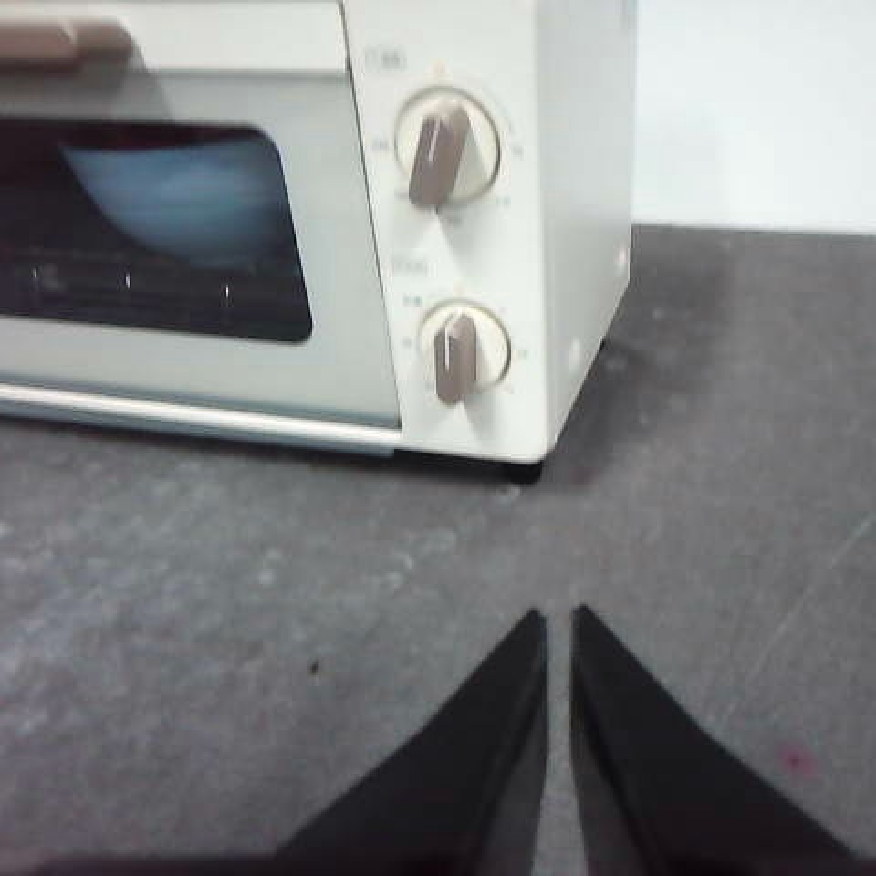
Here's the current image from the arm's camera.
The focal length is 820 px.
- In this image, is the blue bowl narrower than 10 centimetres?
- yep
